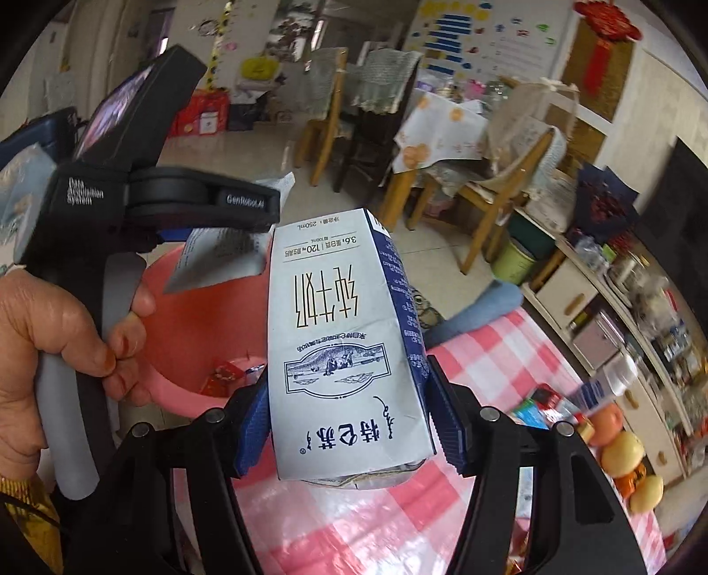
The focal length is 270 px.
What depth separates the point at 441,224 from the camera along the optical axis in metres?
1.743

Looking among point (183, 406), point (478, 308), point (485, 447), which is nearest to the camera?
point (485, 447)

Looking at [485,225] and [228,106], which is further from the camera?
[228,106]

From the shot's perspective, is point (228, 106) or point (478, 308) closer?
point (478, 308)

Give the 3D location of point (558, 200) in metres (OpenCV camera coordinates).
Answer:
(1.115, -0.512, 1.135)

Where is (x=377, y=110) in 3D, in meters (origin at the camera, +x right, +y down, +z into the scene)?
(0.099, -0.854, 1.070)

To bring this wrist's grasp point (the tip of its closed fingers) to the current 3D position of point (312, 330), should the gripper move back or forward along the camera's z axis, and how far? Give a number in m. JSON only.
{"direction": "back", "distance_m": 0.021}

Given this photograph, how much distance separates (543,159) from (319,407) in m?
1.315

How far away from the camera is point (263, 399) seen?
0.088 metres

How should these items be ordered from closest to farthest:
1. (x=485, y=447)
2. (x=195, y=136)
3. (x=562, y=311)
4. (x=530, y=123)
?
(x=485, y=447), (x=530, y=123), (x=562, y=311), (x=195, y=136)

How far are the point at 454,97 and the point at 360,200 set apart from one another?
0.859 m

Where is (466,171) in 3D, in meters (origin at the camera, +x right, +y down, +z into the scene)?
(0.569, -0.629, 1.229)

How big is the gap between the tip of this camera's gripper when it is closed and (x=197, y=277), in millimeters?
129

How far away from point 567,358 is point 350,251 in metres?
1.544

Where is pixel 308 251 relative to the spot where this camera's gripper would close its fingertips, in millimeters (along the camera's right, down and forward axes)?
(-24, -57, 3)

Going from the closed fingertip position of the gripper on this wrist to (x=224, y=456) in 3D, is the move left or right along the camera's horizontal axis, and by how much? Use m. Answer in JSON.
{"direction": "left", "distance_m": 0.038}

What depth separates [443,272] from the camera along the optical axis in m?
1.345

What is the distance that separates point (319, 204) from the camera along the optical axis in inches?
58.51

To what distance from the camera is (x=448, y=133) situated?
105.1 centimetres

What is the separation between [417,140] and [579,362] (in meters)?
1.443

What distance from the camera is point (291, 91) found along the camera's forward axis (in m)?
2.543

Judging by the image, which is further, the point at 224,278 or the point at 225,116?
the point at 225,116

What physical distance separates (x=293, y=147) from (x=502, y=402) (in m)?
2.520

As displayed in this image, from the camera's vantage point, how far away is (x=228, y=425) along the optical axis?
0.069 metres

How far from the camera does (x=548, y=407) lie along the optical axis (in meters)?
0.276

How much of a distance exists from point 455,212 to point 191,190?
196.2cm

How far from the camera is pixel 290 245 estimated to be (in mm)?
137
